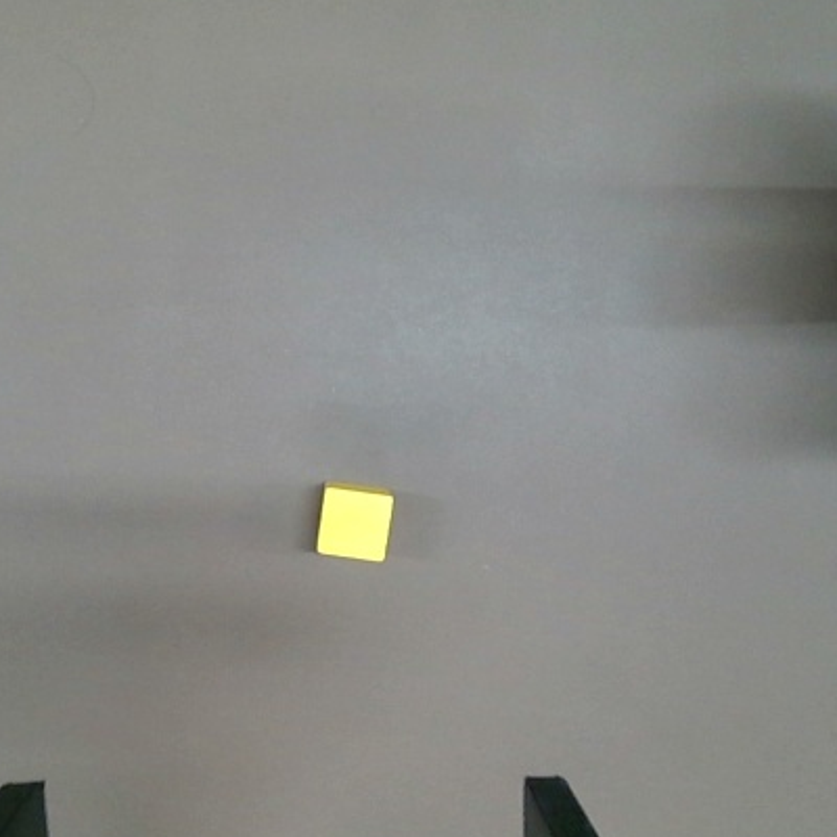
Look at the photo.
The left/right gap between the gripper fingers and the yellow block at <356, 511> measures 2.7 centimetres to the right.
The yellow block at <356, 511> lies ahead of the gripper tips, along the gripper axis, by 42.8 centimetres.
